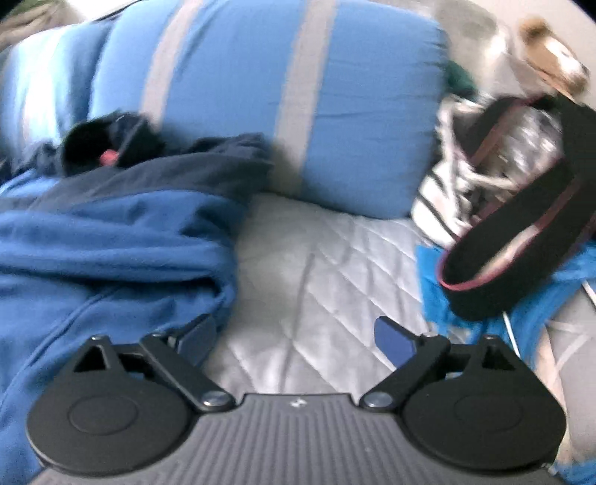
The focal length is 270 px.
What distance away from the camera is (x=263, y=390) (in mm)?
168

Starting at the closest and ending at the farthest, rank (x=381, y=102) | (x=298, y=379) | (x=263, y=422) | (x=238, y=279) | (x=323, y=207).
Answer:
1. (x=263, y=422)
2. (x=298, y=379)
3. (x=238, y=279)
4. (x=381, y=102)
5. (x=323, y=207)

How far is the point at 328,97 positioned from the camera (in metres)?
0.303

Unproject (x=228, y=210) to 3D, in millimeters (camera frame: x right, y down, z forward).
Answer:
(-63, -38, 253)

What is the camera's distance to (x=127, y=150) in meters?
0.271

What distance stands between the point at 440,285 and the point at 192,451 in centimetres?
23.9

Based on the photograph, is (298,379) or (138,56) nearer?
(298,379)

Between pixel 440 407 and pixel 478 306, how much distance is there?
0.199 meters

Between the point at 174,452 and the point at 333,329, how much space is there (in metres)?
0.189

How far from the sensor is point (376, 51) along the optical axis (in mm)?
273

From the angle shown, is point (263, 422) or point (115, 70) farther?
point (115, 70)

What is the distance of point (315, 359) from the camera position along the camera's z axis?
0.633ft

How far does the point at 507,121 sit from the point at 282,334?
33.3 centimetres

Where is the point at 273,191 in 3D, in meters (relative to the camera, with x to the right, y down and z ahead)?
(-0.030, -0.081, 0.371)

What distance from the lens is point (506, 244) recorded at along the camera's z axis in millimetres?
209

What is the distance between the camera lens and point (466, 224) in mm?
270

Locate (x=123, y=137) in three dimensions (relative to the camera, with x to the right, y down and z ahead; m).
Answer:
(-0.255, -0.170, 0.325)

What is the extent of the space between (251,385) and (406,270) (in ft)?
0.680

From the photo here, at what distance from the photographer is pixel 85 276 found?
7.04 inches

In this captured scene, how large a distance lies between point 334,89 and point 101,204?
0.299m

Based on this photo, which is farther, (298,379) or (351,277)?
(351,277)

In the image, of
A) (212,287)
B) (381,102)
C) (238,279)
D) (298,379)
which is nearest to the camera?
(298,379)

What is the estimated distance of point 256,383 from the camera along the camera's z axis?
171 millimetres
